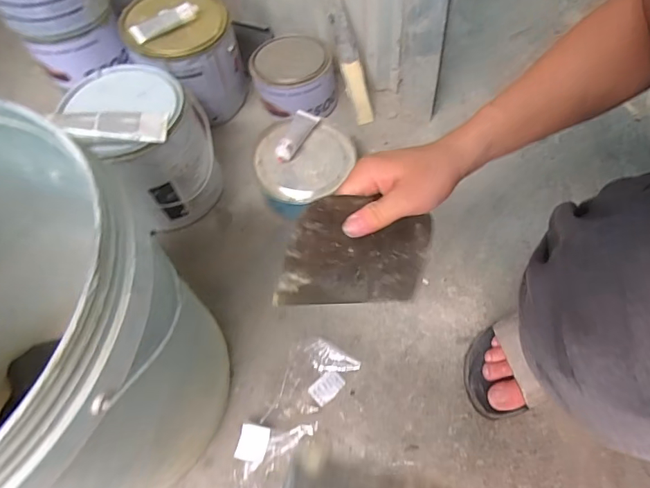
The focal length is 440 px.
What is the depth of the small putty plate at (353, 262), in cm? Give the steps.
Edge pixels: (286, 248), (430, 247)
Physical size ≈ 13.4 cm
Apparent size = √((430 − 286)² + (248 − 247)²) = 144 px
Distance = focal length × physical size / apparent size = 440 × 13.4 / 144 = 40.9 cm
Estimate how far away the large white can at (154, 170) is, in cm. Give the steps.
Edge pixels: (94, 73), (209, 213)
Physical size ≈ 25.9 cm
Apparent size = √((209 − 94)² + (213 − 73)²) = 181 px
Distance = focal length × physical size / apparent size = 440 × 25.9 / 181 = 63.0 cm
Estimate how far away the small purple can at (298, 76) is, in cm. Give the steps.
Edge pixels: (249, 73), (337, 74)
Physical size ≈ 15.0 cm
Apparent size = √((337 − 249)² + (74 − 73)²) = 88 px
Distance = focal length × physical size / apparent size = 440 × 15.0 / 88 = 75.0 cm
